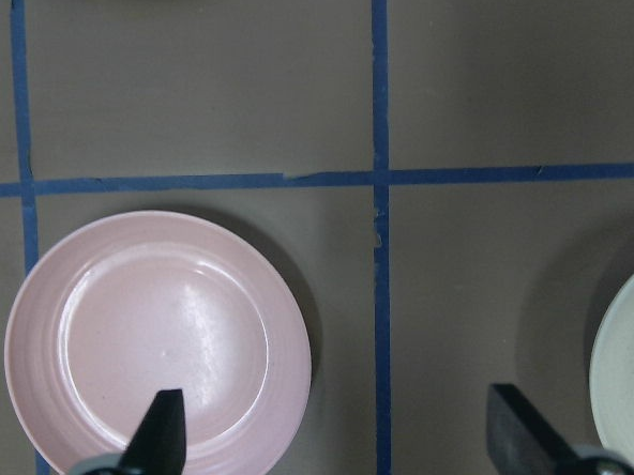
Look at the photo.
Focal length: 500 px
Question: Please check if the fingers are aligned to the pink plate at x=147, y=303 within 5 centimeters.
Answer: No.

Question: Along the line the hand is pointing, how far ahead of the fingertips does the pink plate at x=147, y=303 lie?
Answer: 0.173 meters.

